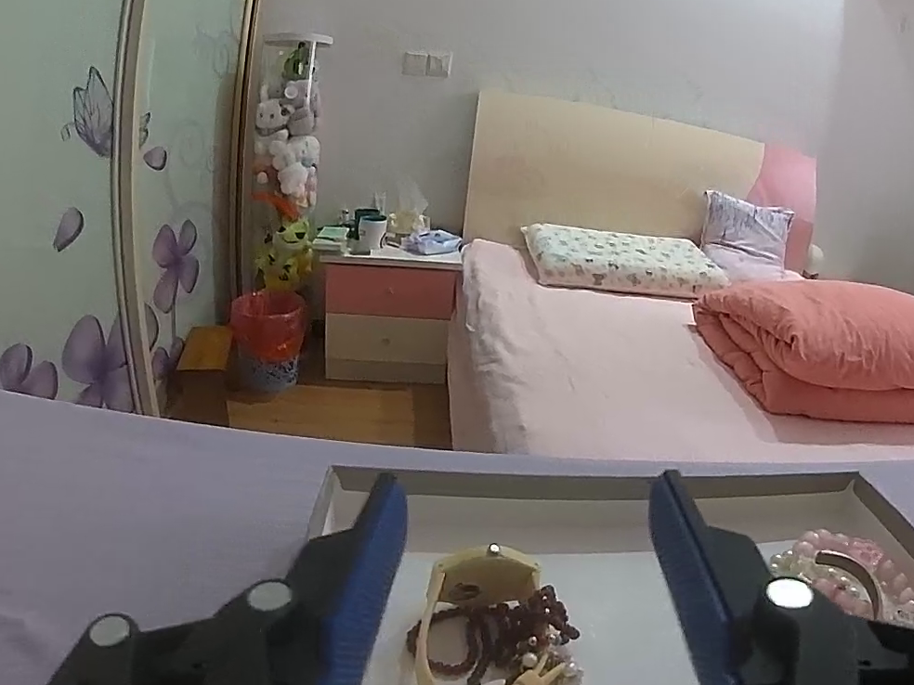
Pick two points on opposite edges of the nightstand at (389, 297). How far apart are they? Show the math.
Physical size ~ 46.6 cm
Edge pixels: (386, 382), (391, 247)
Size in pixels = sqrt((391 - 386)**2 + (382 - 247)**2) = 135 px
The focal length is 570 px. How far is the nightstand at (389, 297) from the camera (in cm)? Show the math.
Distance = focal length * physical size / size in pixels = 570 * 46.6 / 135 = 196.8 cm
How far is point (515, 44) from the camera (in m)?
1.909
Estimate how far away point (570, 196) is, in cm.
208.8
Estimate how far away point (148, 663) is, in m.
0.062
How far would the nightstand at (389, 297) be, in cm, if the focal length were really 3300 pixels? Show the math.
Distance = focal length * physical size / size in pixels = 3300 * 46.6 / 135 = 1139.1 cm
